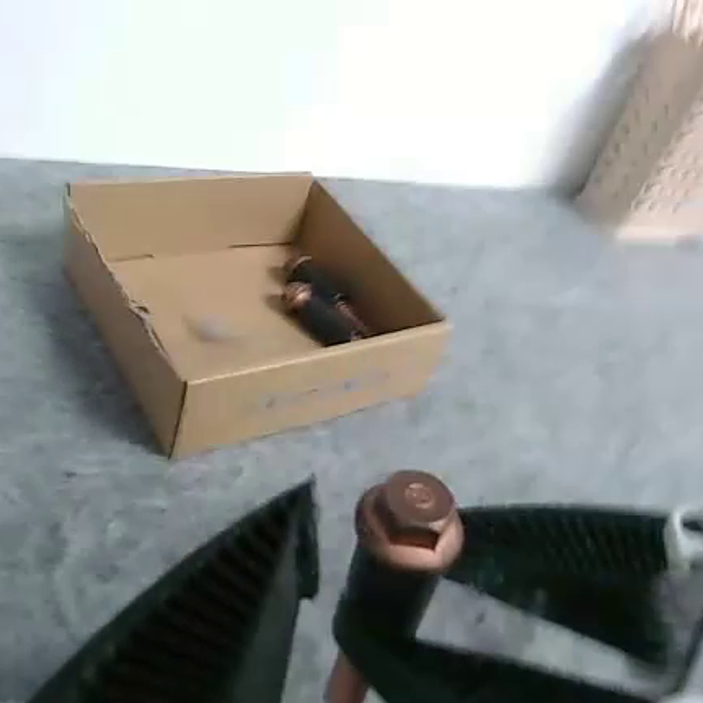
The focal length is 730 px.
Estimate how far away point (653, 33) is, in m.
0.608
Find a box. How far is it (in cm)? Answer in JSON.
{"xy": [305, 397], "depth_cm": 35.2}
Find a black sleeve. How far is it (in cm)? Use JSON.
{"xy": [380, 607], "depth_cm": 12.4}
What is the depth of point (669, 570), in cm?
15.4
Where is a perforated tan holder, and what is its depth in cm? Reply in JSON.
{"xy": [700, 131], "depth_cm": 59.7}
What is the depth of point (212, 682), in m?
0.088
